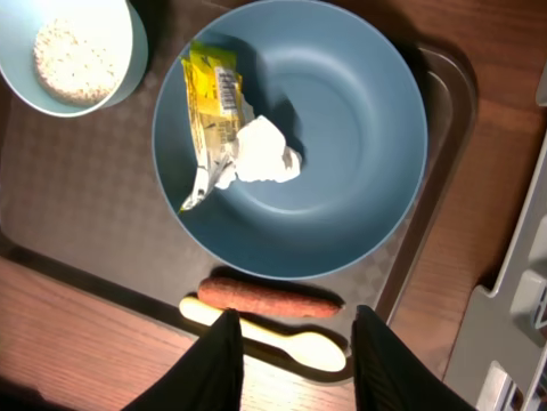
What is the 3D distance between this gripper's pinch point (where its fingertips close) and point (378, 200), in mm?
210

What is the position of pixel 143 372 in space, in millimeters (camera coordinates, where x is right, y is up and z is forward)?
(-135, -173, 387)

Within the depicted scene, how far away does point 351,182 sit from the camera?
306 millimetres

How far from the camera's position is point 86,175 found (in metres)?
0.36

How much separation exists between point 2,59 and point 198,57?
0.17m

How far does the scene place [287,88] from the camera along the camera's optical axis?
1.001 ft

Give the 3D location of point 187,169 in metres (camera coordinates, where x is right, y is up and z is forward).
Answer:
(-0.070, 0.029, 0.304)

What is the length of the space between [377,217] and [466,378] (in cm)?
15.1

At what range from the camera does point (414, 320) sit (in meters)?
0.33

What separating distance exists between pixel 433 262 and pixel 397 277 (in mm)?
34

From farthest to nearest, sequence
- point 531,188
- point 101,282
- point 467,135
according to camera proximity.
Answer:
point 101,282 → point 467,135 → point 531,188

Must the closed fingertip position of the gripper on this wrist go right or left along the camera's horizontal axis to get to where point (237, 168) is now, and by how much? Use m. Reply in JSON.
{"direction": "left", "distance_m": 0.031}

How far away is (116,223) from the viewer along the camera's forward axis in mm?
358

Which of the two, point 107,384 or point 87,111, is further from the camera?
point 107,384

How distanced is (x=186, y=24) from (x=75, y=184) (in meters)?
0.18

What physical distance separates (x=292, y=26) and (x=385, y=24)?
0.08 meters

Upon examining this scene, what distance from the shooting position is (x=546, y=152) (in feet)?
0.81

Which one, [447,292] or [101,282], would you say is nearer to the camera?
[447,292]

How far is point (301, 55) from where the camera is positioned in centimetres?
29.2

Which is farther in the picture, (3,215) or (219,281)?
(3,215)

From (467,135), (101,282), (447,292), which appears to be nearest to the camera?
(467,135)

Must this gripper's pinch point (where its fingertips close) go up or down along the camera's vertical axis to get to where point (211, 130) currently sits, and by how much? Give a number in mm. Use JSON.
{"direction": "up", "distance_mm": 87}

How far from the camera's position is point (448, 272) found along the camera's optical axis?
12.28 inches

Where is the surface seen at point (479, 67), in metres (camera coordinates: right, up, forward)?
(0.162, 0.108, 0.281)

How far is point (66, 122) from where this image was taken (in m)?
0.35

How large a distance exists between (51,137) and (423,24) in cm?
34.4

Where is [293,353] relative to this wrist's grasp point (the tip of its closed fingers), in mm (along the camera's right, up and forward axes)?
(15, -101, 244)
